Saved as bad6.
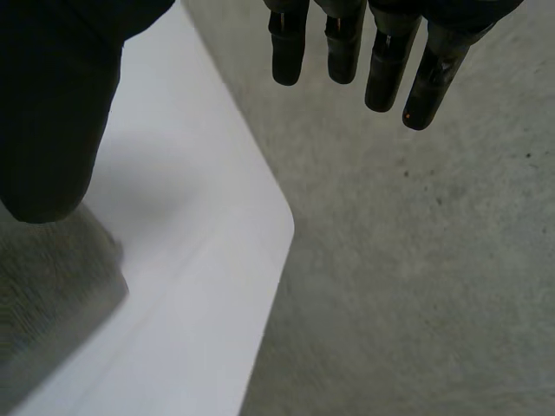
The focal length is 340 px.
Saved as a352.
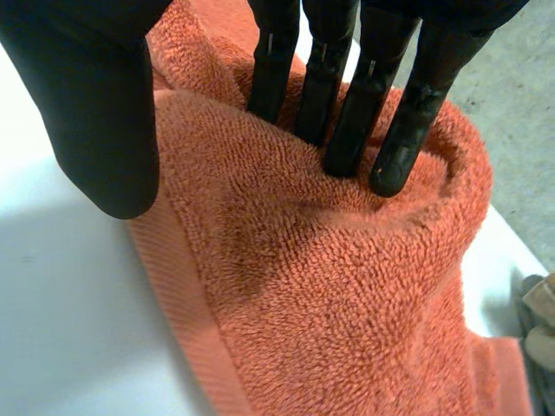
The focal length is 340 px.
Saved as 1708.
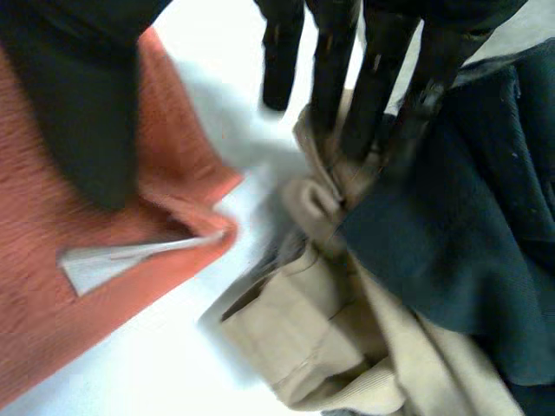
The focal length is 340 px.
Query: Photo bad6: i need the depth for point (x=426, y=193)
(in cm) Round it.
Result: 58
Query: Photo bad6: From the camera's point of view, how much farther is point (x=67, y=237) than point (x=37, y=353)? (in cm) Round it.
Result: 4
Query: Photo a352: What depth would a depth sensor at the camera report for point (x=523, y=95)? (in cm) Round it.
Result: 53
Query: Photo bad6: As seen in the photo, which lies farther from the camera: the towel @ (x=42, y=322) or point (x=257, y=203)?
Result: point (x=257, y=203)
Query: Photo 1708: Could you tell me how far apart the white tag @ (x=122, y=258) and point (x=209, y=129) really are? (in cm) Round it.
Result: 9
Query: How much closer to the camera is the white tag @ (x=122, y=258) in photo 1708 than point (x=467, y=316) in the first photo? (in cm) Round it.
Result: 51
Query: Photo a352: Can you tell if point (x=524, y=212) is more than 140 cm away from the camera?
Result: no
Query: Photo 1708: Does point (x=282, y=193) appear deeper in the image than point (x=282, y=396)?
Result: yes
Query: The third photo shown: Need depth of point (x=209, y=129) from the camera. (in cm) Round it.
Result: 20
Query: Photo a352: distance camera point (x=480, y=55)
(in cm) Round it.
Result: 55
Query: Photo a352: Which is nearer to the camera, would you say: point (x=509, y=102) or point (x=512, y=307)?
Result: point (x=512, y=307)
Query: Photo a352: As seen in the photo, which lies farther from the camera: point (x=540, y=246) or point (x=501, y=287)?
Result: point (x=540, y=246)
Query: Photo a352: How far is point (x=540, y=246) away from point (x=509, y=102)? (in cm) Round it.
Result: 24
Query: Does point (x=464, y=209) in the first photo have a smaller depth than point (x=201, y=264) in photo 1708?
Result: no
